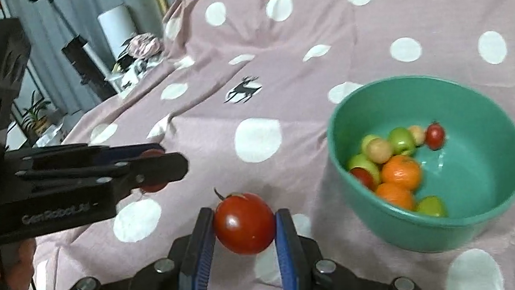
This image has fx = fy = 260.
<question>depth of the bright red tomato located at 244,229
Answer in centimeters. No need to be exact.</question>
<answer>11 cm</answer>
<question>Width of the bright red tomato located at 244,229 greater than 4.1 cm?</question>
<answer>no</answer>
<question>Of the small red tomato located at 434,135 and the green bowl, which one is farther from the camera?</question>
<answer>the small red tomato</answer>
